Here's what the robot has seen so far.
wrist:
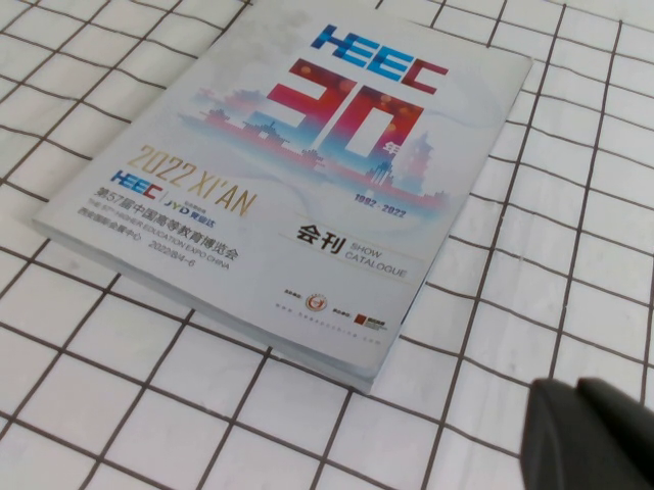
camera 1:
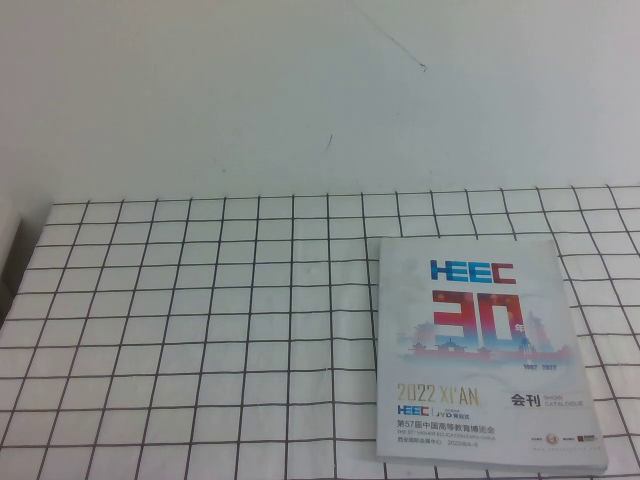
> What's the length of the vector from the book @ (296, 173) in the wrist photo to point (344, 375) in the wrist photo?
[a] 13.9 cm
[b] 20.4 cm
a
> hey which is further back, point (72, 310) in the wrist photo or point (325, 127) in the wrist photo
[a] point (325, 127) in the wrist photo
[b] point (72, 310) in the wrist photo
a
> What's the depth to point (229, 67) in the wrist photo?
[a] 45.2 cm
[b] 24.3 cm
a
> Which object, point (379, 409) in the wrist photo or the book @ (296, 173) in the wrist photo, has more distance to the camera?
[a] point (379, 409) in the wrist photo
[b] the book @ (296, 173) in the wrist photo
b
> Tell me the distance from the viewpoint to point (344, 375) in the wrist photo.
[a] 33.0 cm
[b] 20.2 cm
a
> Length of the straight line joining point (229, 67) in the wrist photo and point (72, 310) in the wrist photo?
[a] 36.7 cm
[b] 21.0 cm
b
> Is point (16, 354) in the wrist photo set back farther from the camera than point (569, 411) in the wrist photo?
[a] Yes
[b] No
a
